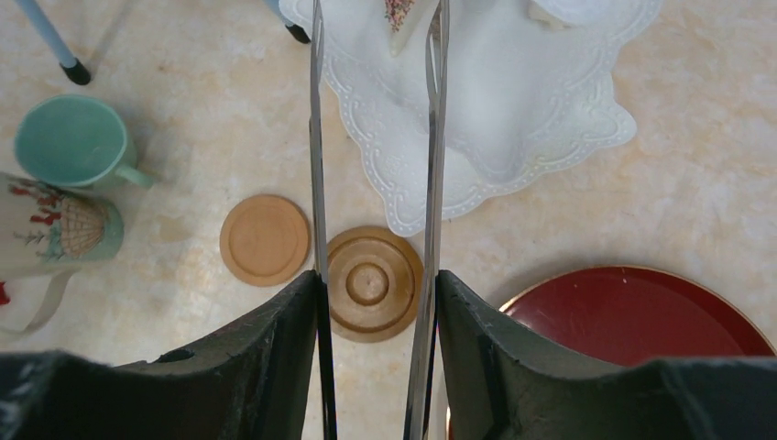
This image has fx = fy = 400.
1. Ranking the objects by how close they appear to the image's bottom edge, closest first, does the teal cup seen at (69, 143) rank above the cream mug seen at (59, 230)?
no
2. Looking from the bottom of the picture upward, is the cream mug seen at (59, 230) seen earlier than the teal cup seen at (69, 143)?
yes
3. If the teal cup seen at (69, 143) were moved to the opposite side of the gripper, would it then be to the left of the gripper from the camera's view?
no
